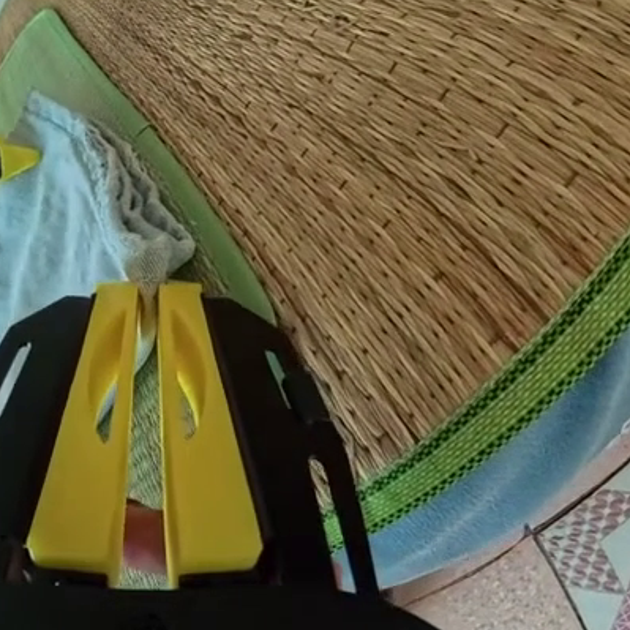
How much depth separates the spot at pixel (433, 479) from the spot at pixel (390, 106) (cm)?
Roughly 3.1 centimetres

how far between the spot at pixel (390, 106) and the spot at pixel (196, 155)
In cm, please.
Roughly 13.7 centimetres

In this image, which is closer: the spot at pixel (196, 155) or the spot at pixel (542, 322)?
The spot at pixel (542, 322)

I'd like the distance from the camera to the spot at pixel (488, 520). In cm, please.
Roughly 20.2 centimetres

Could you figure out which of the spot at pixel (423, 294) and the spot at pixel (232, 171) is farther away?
The spot at pixel (232, 171)

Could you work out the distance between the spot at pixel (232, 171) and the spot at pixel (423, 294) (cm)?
Roughly 13.9 centimetres

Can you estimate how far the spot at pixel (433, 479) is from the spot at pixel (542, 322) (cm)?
Roughly 6.9 centimetres

